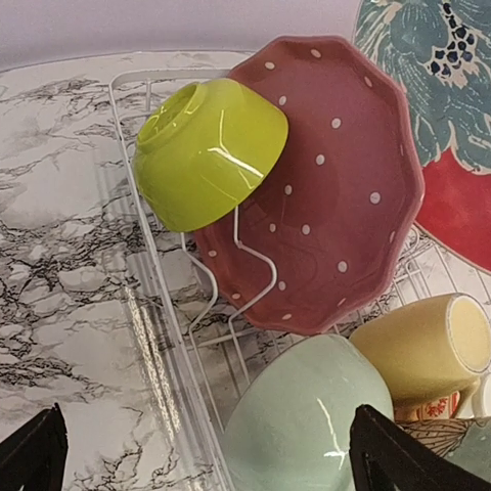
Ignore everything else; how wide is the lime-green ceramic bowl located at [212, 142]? Approx. 9.4 centimetres.
